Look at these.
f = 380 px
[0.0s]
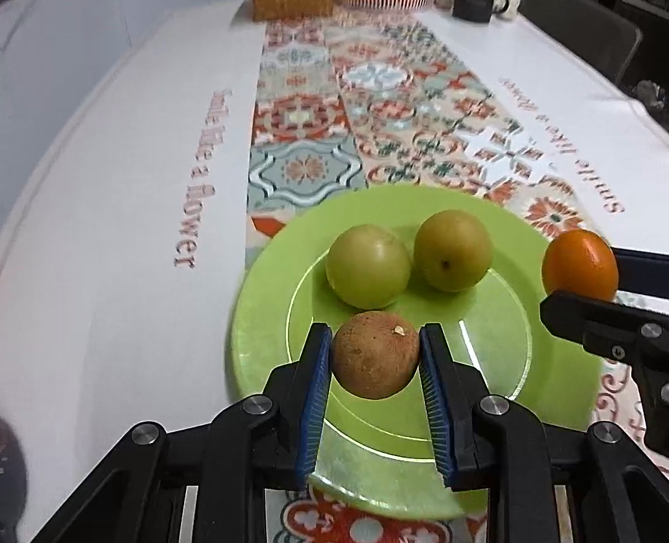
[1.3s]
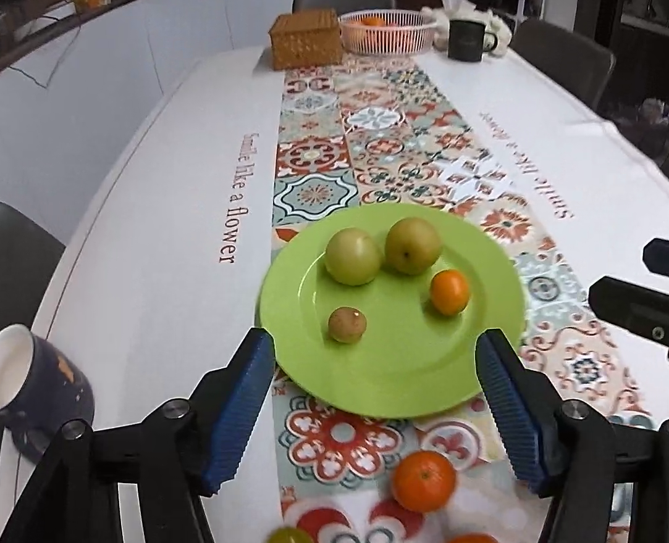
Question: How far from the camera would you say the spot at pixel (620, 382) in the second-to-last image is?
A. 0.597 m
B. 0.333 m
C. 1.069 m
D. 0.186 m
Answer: D. 0.186 m

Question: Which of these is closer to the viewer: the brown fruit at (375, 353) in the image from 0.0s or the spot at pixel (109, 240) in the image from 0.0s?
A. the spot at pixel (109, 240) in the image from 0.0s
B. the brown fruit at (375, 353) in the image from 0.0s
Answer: B. the brown fruit at (375, 353) in the image from 0.0s

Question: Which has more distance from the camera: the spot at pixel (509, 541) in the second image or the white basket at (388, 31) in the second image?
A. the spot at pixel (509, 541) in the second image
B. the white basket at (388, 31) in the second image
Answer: B. the white basket at (388, 31) in the second image

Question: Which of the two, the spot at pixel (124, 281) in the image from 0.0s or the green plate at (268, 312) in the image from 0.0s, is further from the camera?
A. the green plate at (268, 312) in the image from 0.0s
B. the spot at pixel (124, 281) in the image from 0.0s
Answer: B. the spot at pixel (124, 281) in the image from 0.0s

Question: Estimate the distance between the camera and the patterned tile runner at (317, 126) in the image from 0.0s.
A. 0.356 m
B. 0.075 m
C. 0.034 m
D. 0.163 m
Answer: A. 0.356 m

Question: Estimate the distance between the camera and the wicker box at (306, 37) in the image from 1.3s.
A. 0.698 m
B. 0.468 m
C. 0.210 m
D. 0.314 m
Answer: A. 0.698 m

